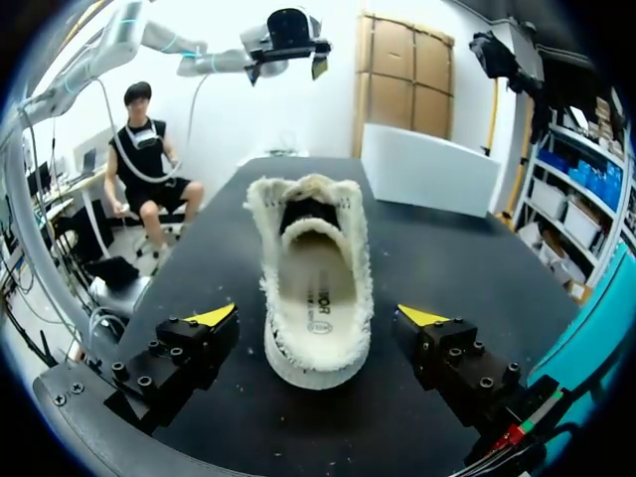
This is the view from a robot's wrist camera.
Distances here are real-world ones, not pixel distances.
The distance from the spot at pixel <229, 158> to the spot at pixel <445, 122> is 178.1 cm.
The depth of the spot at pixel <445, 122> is 126.6 cm.
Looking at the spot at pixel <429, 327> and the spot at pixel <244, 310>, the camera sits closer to the spot at pixel <429, 327>.
